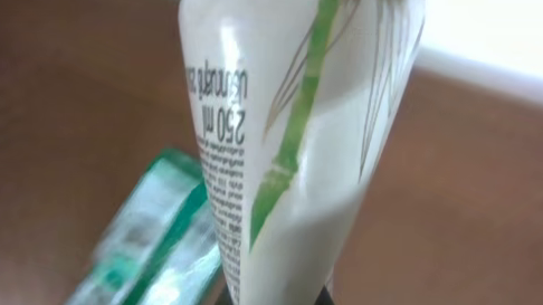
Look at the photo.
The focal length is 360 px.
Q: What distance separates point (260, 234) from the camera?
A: 63 millimetres
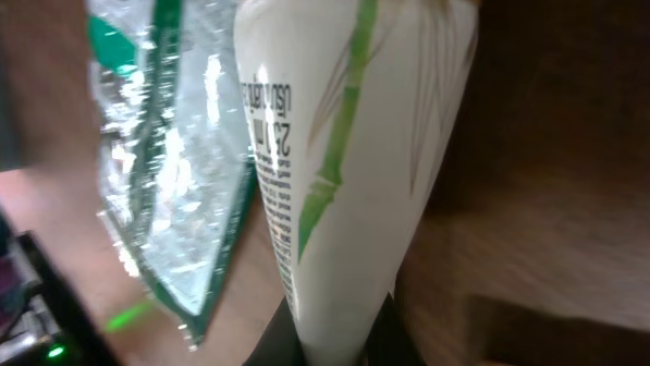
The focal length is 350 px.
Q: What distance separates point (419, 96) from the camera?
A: 58 millimetres
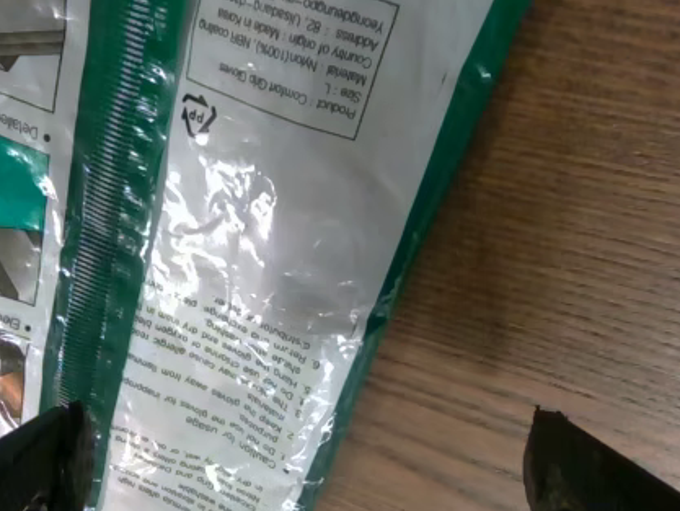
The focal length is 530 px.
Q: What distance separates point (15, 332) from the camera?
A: 123 millimetres
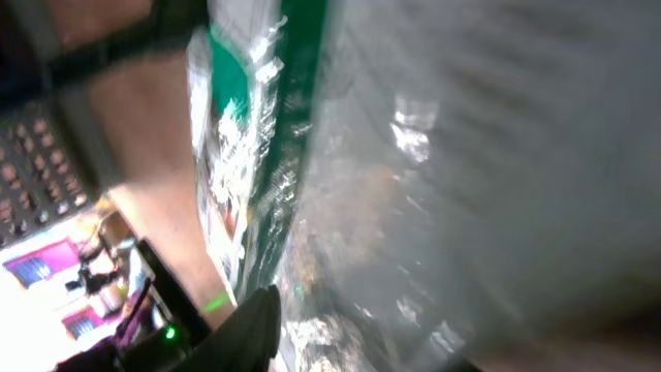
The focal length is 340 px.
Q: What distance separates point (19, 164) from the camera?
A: 379 millimetres
